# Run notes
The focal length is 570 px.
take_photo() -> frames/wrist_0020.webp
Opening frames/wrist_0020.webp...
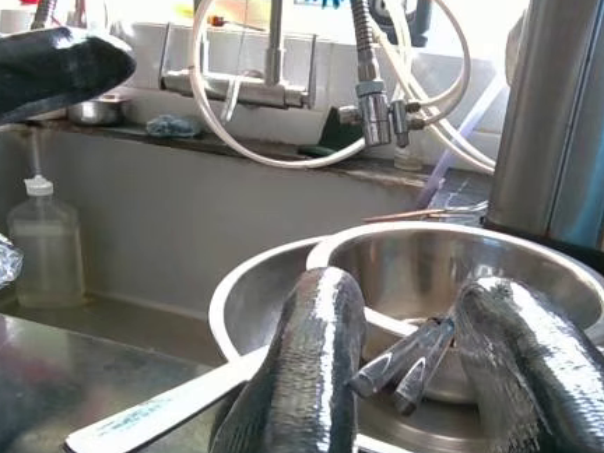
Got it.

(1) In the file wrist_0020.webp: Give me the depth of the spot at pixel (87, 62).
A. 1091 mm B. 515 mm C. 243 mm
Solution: C
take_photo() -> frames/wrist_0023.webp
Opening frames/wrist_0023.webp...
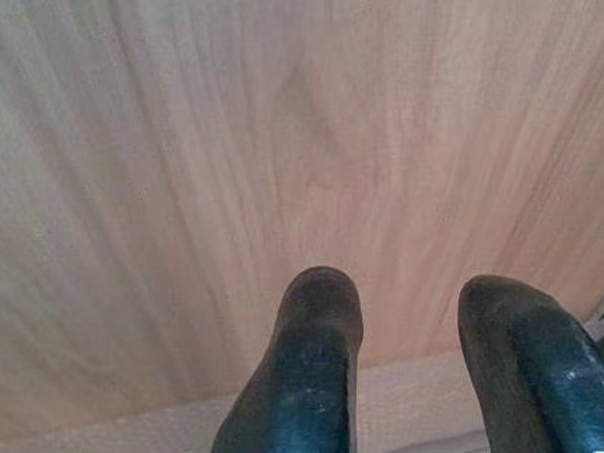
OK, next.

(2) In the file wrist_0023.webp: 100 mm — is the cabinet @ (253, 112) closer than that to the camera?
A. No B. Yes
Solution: A
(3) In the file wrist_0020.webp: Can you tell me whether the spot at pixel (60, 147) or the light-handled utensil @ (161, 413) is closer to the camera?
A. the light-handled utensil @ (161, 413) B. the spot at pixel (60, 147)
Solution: A
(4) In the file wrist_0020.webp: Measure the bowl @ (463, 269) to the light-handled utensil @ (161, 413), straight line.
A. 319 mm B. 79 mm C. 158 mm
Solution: C
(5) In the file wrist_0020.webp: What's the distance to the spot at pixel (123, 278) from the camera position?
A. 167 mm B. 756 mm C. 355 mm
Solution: B
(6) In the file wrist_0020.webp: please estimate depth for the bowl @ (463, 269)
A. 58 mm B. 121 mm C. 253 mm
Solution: C
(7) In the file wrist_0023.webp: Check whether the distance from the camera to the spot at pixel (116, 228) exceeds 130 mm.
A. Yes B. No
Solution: A
